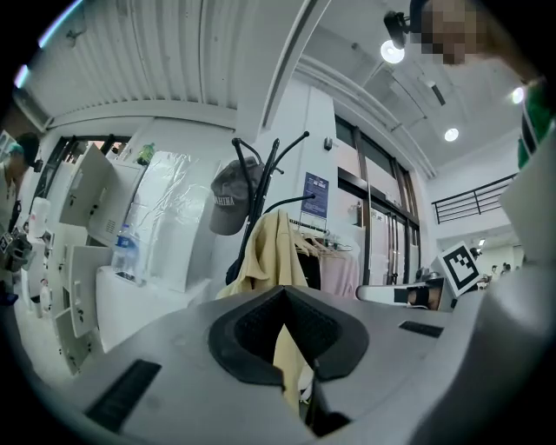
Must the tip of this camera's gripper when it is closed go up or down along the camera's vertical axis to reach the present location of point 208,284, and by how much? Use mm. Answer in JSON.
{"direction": "down", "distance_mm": 343}

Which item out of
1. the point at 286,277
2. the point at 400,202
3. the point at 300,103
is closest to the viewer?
the point at 286,277

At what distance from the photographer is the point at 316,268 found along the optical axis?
0.814 m

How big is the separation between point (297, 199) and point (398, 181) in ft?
13.810

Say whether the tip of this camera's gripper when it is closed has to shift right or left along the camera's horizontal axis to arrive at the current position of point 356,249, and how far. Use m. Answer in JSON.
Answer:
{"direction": "right", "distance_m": 0.741}

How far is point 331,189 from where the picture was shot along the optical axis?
4.627 feet

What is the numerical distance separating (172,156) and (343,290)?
4.854ft

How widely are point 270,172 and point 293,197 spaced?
31.19 inches

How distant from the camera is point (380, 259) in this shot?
6.278ft

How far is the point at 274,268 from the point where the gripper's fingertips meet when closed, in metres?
0.175

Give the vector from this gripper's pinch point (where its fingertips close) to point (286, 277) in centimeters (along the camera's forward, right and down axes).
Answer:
(14.9, 0.5, 6.2)

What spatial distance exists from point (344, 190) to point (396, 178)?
2503 millimetres

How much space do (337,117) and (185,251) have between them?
378.6 cm

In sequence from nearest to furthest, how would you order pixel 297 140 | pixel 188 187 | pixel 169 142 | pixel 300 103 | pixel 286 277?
pixel 286 277, pixel 297 140, pixel 188 187, pixel 169 142, pixel 300 103

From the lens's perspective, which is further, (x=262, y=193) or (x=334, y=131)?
(x=334, y=131)

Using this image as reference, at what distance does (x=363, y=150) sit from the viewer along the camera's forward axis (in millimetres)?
2419

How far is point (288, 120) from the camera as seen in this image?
4.860 feet

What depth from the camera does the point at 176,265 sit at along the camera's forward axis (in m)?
0.481

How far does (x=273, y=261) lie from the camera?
282mm

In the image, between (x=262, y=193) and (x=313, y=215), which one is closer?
(x=262, y=193)

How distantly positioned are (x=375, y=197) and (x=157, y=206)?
2869 mm

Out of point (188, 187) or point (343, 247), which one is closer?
point (188, 187)

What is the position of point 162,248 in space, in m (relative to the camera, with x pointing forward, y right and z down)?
(0.471, -0.534, 0.119)

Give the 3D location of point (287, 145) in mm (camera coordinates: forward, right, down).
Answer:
(1371, 82, -873)

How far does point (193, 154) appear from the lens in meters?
1.026

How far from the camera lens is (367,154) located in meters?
2.596

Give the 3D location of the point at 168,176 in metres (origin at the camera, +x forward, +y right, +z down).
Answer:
(0.540, -0.574, -0.234)
